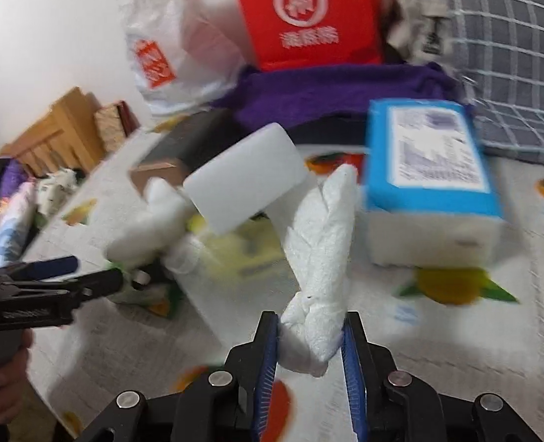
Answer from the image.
the spot at pixel (377, 65) ↔ the spot at pixel (513, 406) distance (meters)	0.480
the spot at pixel (86, 61) distance from viewpoint (meters)	0.783
less depth (the spot at pixel (513, 406) vs the spot at pixel (349, 132))	spot at pixel (513, 406)
distance from camera to the spot at pixel (185, 324) (meters)	0.219
the spot at pixel (386, 93) distance from lens (meters)	0.406
